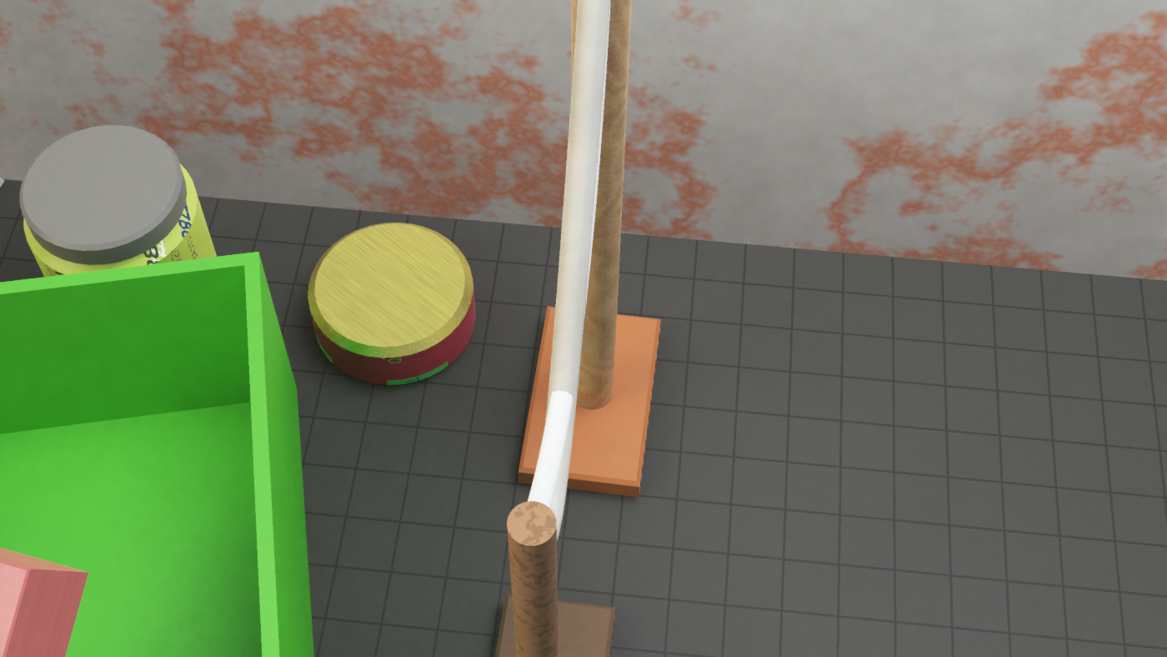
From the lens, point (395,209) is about 136 cm away.
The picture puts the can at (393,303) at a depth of 80 cm.
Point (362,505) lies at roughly 78 cm from the camera.
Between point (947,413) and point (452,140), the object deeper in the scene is point (452,140).
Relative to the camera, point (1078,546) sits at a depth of 77 cm.
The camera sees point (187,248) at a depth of 75 cm.
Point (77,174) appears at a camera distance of 73 cm.
